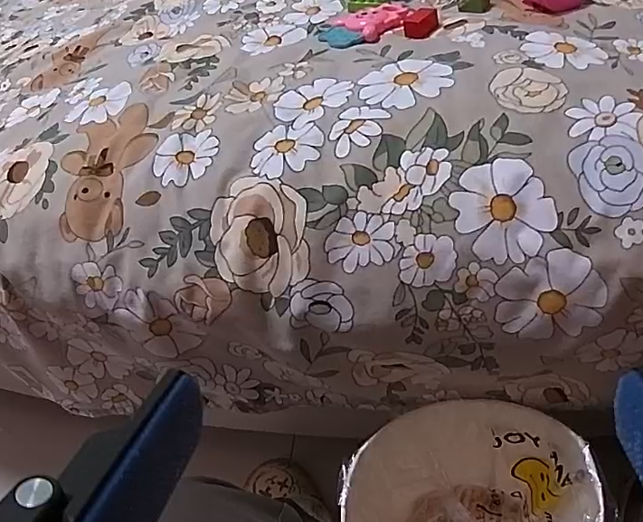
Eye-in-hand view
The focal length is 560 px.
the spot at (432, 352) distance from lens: 0.43 m.
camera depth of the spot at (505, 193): 0.37 m.
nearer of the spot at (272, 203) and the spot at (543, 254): The spot at (543, 254).
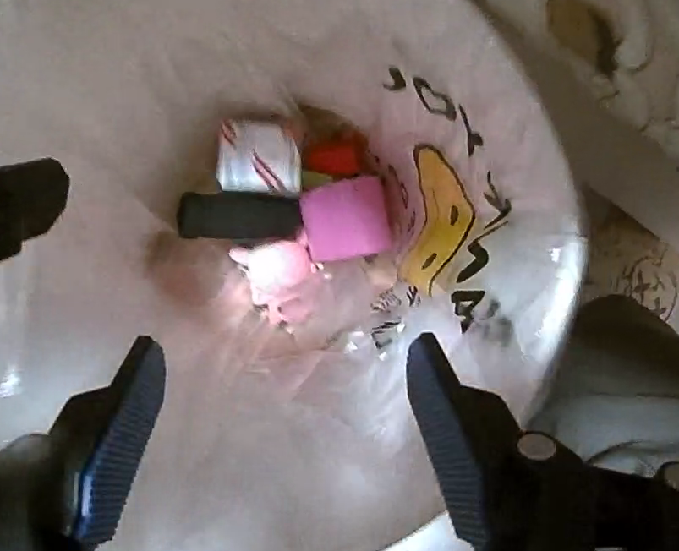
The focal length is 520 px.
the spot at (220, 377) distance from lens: 0.32 m.
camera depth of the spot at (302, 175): 0.38 m.
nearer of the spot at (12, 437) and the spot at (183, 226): The spot at (12, 437).
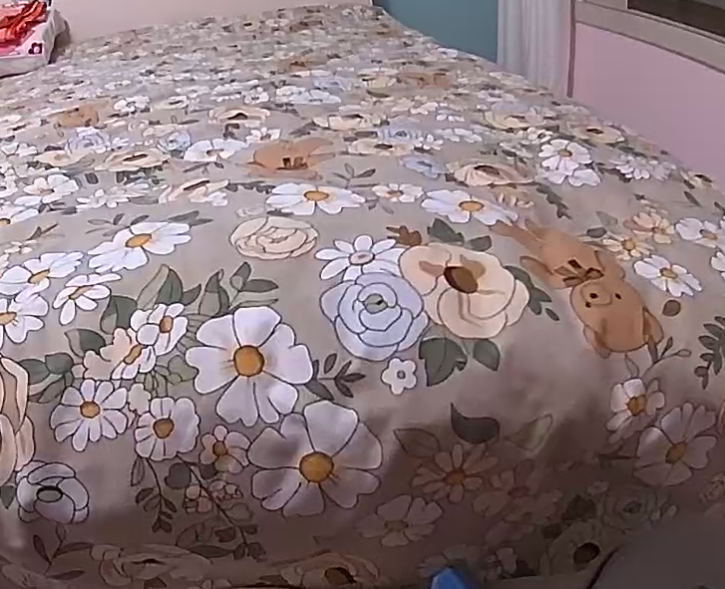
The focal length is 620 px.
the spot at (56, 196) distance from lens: 0.59 m.
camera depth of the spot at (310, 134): 0.73 m.
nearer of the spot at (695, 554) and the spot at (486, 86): The spot at (695, 554).
